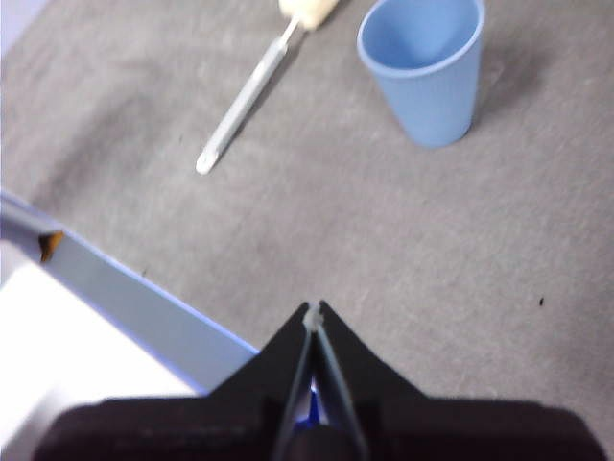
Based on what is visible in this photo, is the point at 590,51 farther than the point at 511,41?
No

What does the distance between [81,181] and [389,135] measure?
377 millimetres

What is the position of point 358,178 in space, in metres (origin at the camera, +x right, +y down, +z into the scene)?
(0.039, -0.046, 0.386)

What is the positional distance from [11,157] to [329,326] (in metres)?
0.666

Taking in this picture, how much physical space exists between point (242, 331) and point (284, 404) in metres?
0.303

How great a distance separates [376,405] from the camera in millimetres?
63

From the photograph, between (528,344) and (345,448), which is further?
(528,344)

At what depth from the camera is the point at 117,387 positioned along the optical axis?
40.4 centimetres

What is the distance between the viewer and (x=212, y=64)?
20.60 inches

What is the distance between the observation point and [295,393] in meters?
0.088

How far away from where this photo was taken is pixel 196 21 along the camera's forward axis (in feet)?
1.874

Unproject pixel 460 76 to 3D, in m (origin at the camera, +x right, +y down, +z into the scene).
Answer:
(0.094, -0.098, 0.279)

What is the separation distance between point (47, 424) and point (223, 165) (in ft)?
0.988

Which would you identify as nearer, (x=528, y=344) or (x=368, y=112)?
(x=528, y=344)

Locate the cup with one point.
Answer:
[424,67]

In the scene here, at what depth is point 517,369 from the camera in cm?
28.5

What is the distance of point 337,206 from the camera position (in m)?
0.382

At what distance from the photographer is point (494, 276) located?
31.2 cm
